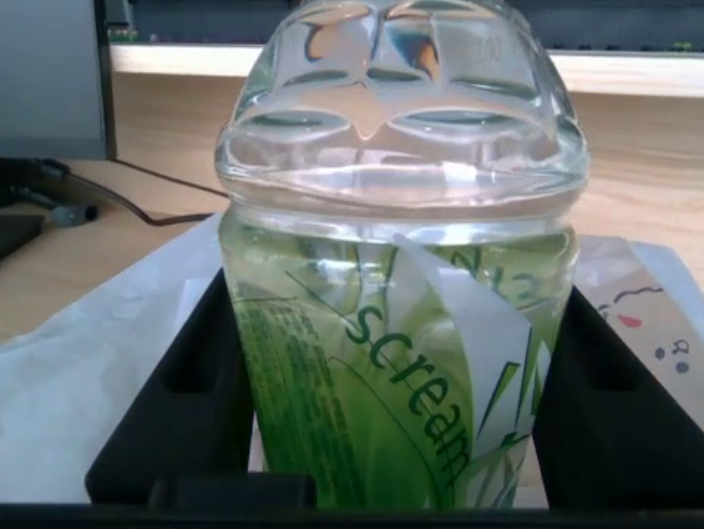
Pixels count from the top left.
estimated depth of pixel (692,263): 15 inches
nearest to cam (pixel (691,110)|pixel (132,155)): pixel (691,110)
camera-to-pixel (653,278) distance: 7 inches
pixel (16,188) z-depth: 21 inches
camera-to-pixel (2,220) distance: 19 inches
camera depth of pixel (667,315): 7 inches
